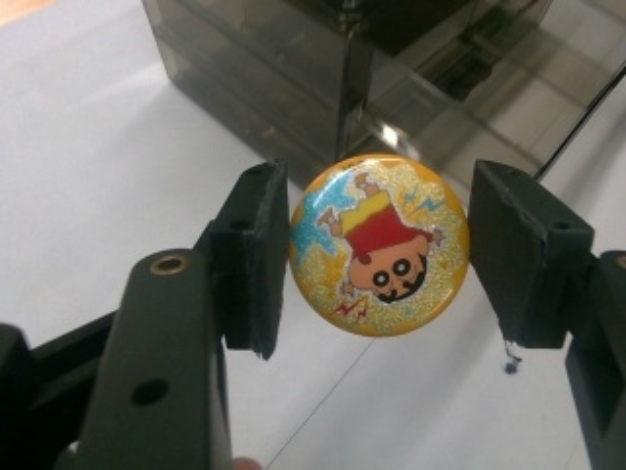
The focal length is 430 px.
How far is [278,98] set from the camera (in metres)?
0.183

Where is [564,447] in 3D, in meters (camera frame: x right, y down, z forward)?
(0.105, 0.089, 0.167)

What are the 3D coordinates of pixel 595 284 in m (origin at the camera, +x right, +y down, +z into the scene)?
(0.047, 0.008, 0.066)

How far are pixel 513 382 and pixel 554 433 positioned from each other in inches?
0.99

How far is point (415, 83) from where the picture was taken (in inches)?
5.20

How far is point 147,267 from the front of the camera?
0.075 metres

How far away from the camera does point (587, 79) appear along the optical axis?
0.277 meters

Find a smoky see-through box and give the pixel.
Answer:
[398, 67]

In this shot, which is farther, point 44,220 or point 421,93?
point 44,220

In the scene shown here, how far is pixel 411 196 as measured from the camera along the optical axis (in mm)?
91

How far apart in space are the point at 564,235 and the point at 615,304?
0.014 m

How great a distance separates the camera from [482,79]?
0.258 meters

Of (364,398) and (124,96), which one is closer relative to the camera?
(364,398)

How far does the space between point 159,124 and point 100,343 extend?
196 millimetres

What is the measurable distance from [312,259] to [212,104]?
0.565ft

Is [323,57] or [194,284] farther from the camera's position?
[323,57]

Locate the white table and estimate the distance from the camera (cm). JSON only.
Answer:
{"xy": [55, 177], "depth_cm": 22.7}

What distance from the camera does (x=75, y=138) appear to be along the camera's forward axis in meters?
0.240

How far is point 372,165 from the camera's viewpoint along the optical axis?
0.094 metres
